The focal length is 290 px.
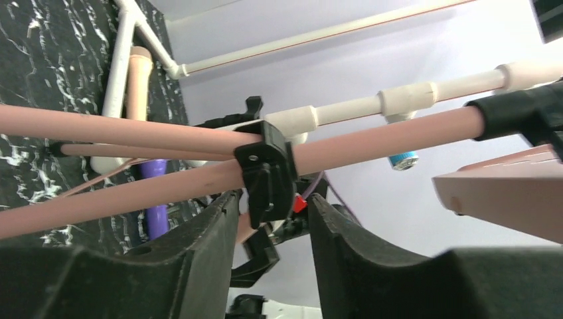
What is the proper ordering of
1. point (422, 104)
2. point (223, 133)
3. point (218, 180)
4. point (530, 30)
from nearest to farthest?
point (223, 133) < point (218, 180) < point (422, 104) < point (530, 30)

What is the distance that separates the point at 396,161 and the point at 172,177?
0.350 meters

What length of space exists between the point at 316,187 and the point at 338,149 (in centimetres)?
31.6

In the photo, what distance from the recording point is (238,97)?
84.2cm

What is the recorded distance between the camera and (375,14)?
0.789 meters

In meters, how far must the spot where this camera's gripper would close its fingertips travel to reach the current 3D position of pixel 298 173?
0.031

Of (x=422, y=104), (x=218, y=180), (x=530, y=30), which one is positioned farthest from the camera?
(x=530, y=30)

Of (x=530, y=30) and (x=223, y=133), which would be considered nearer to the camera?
(x=223, y=133)

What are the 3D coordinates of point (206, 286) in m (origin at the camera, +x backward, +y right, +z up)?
(-0.076, -0.019, -0.033)

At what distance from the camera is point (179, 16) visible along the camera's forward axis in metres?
0.837

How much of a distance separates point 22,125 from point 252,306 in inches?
21.95

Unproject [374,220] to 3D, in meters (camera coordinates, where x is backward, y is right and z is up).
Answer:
(-0.810, 0.279, -0.166)

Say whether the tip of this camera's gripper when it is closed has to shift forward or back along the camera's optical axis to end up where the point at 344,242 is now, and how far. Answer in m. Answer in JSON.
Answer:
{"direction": "back", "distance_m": 0.069}

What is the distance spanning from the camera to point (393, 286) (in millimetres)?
46

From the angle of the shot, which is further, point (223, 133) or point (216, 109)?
point (216, 109)

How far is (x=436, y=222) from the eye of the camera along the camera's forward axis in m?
0.792

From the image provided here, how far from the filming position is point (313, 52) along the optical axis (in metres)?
0.812

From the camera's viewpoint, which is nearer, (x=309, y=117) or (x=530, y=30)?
(x=309, y=117)

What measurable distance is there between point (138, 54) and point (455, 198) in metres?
0.569

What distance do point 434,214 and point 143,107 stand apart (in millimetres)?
774

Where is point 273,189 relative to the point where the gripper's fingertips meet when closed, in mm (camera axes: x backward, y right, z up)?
(-14, 1, 2)

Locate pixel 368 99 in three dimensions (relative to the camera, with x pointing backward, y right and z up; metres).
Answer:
(-0.369, 0.118, 0.081)

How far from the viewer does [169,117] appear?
2.309 feet

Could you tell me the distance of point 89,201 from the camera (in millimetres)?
185

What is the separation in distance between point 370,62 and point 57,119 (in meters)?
0.800

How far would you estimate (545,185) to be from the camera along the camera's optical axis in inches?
6.30

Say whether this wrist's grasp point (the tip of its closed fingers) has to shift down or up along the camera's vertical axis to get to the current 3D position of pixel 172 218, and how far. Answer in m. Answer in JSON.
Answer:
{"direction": "down", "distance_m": 0.102}
